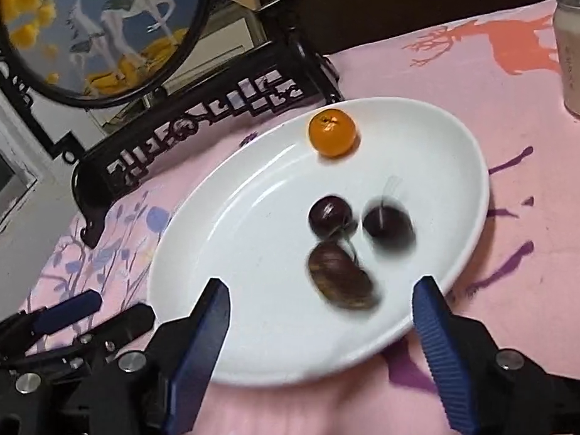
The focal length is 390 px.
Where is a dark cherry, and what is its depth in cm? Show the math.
Position in the image: (330, 215)
Edges: (309, 223), (351, 209)
Apparent span = sqrt((351 - 309)^2 + (223 - 209)^2) = 44 px
Physical span: about 2.9 cm
Distance = focal length * physical span / apparent span = 390 * 2.9 / 44 = 25.7 cm
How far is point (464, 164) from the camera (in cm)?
23.3
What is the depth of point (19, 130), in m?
1.029
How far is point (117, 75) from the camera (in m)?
0.402
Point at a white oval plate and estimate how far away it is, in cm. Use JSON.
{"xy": [240, 229], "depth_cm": 31.6}
